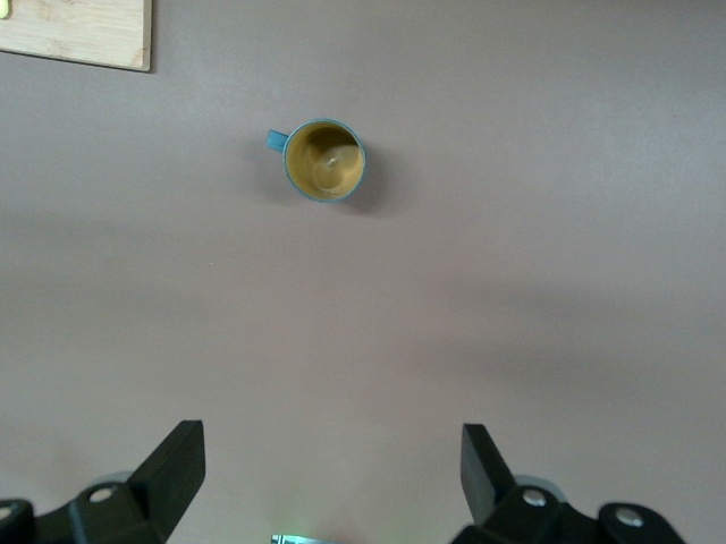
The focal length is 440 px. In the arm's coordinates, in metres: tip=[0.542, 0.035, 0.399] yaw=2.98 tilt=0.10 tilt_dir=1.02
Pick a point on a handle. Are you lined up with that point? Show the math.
Handle: at (276, 138)
Where the gripper would land: (366, 253)
Offset right in the image ≈ -0.089 m
Offset up in the image ≈ 0.134 m
Image right, in the arm's axes = (cos(yaw), sin(yaw)) = (cos(2.98), sin(2.98)) = (-0.987, 0.161)
Image up, in the arm's axes = (-sin(yaw), cos(yaw)) = (-0.161, -0.987)
Move = offset right * image right + offset up * image up = -0.089 * (-0.987, 0.161) + 0.134 * (-0.161, -0.987) = (0.066, -0.147) m
New position = tip + move = (0.542, 0.035) + (0.066, -0.147) = (0.608, -0.112) m
Distance to move = sqrt(0.066^2 + (-0.147)^2) = 0.161 m
Lined up (within 0.02 m)? 0.161 >= 0.02, so no
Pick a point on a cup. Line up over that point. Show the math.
Cup: at (323, 153)
Where the gripper would land: (366, 253)
Offset right in the image ≈ -0.051 m
Offset up in the image ≈ 0.123 m
Image right, in the arm's axes = (cos(yaw), sin(yaw)) = (cos(2.98), sin(2.98)) = (-0.987, 0.161)
Image up, in the arm's axes = (-sin(yaw), cos(yaw)) = (-0.161, -0.987)
Move = offset right * image right + offset up * image up = -0.051 * (-0.987, 0.161) + 0.123 * (-0.161, -0.987) = (0.031, -0.130) m
New position = tip + move = (0.542, 0.035) + (0.031, -0.130) = (0.573, -0.095) m
Distance to move = sqrt(0.031^2 + (-0.130)^2) = 0.134 m
Lined up before moving (within 0.02 m)? 0.134 >= 0.02, so no
